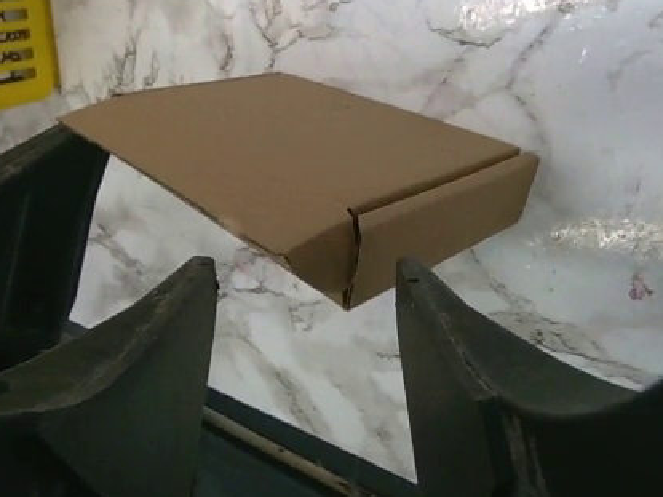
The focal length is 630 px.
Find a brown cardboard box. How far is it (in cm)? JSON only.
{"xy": [337, 181], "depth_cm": 17.1}
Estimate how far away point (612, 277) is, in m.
0.19
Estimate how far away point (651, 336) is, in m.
0.19
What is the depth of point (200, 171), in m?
0.18
